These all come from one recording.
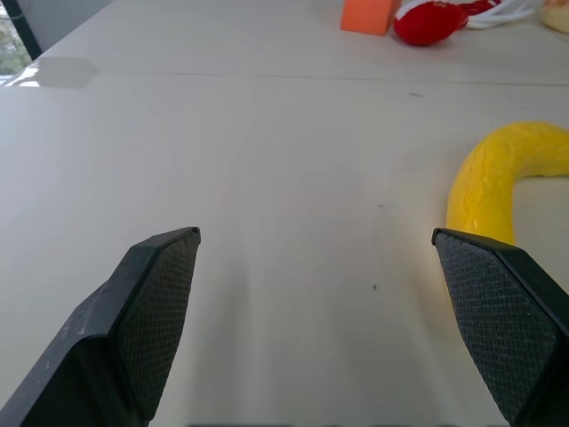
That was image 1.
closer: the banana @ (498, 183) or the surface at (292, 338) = surface at (292, 338)
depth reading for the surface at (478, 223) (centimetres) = 14
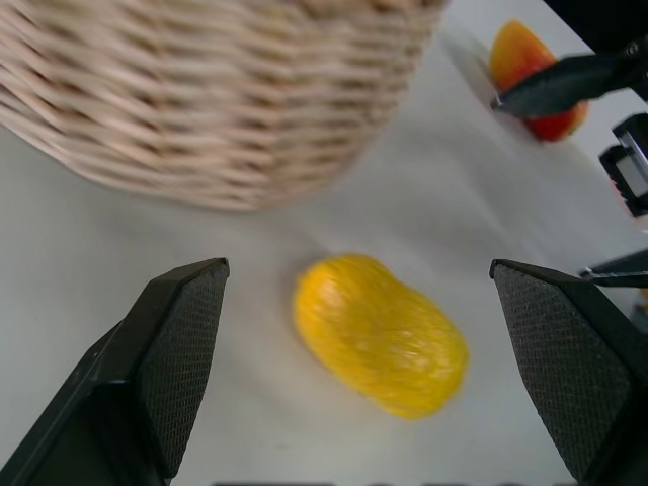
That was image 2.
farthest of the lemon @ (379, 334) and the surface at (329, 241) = surface at (329, 241)
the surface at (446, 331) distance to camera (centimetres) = 15
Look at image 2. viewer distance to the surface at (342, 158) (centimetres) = 18
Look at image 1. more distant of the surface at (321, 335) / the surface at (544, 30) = surface at (544, 30)
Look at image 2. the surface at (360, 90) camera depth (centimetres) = 14
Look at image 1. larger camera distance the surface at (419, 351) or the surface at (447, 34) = surface at (447, 34)
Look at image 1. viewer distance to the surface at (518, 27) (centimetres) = 40
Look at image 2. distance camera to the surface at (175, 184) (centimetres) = 16
